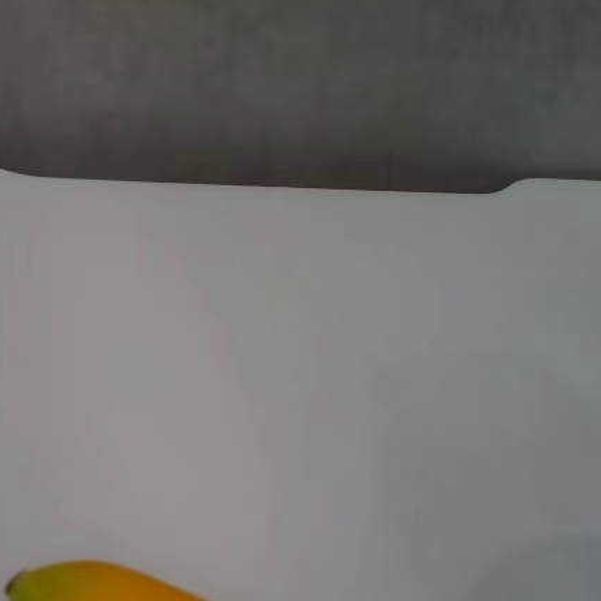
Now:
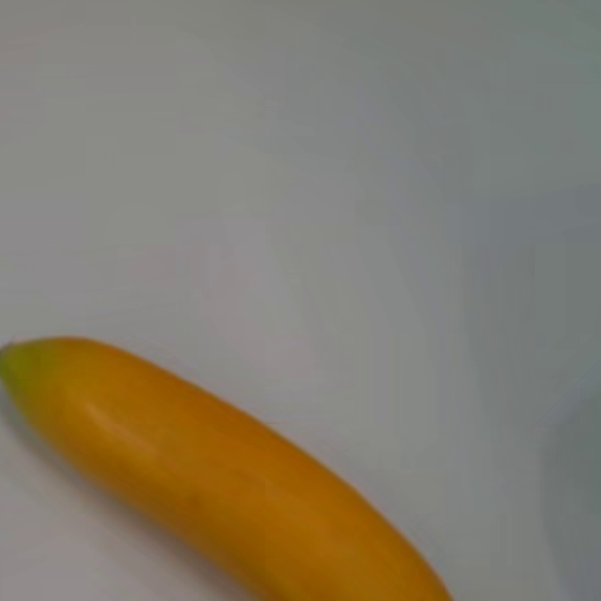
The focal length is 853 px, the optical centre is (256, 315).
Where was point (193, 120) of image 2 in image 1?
[157, 336]
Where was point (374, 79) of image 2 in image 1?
[309, 292]
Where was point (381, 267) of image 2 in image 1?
[339, 461]
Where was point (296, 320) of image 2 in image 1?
[273, 517]
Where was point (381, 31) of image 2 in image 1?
[309, 251]
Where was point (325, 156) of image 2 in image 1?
[277, 363]
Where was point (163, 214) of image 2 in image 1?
[141, 425]
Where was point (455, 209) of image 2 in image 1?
[395, 405]
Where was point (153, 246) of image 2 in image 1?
[136, 456]
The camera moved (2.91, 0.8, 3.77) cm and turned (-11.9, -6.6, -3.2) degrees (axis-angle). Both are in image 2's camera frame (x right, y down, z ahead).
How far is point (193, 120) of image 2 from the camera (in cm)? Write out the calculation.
Same point in image 1: (157, 336)
Lens distortion: small
Without the rotation = (157, 336) rotated by (11.9, 6.6, 3.2) degrees = (259, 155)
Parallax in x = 259 − 193 = 66 px
Pixels from centre = 259 − 256 = 3 px
Depth = (focal length × move right − pixels from centre × move ahead) ÷ parallax = (853 × 2.91 − 3 × 3.77) ÷ 66 = (2482.23 − 11.31) ÷ 66 = 2470.92 ÷ 66 = 37.4 cm
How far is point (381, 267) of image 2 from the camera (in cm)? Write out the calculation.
Same point in image 1: (339, 461)
Lens distortion: small
Without the rotation = (339, 461) rotated by (11.9, 6.6, 3.2) degrees = (435, 290)
Parallax in x = 435 − 381 = 54 px
Pixels from centre = 435 − 256 = 179 px
Depth = (focal length × move right − pixels from centre × move ahead) ÷ parallax = (853 × 2.91 − 179 × 3.77) ÷ 54 = (2482.23 − 674.83) ÷ 54 = 1807.4 ÷ 54 = 33.5 cm
